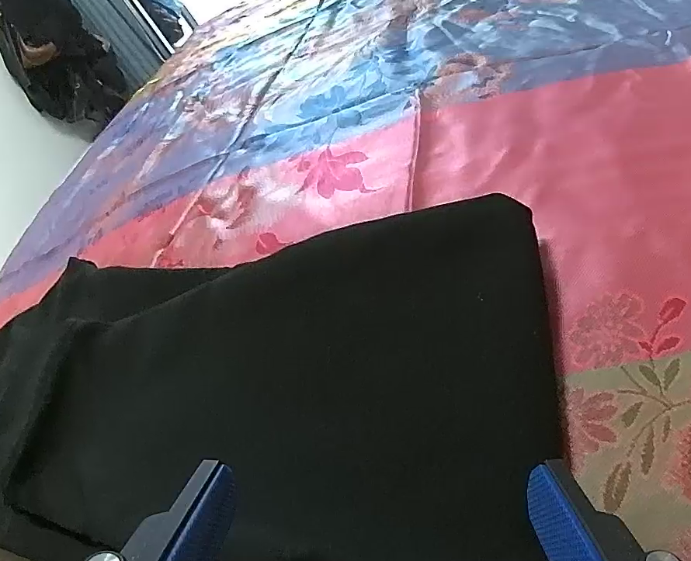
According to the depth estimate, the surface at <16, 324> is 396 mm from the camera.
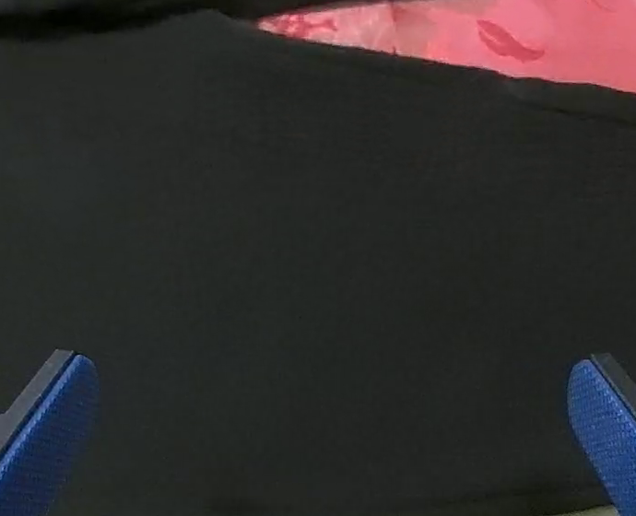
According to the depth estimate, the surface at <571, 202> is 211 mm from the camera.
